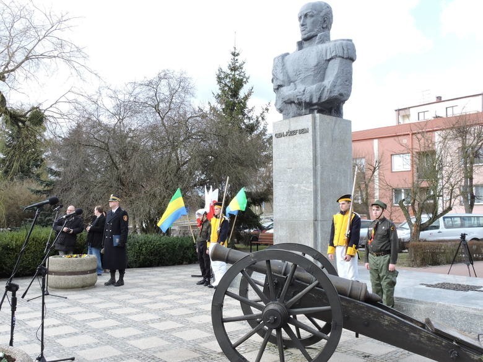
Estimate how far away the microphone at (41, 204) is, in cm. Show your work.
Opposite edges: (24, 207), (59, 201)
Actual size across the view ≈ 33.1 cm
Size in the image = √((59 − 24)² + (207 − 201)²) = 36 px
Focal length ≈ 460 px
Depth = focal length × actual size / size in the image = 460 × 33.1 / 36 = 422.9 cm
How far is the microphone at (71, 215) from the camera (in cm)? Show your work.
Opposite edges: (57, 219), (83, 210)
Actual size across the view ≈ 31.5 cm
Size in the image = √((83 − 57)² + (219 − 210)²) = 28 px
Depth = focal length × actual size / size in the image = 460 × 31.5 / 28 = 517.5 cm
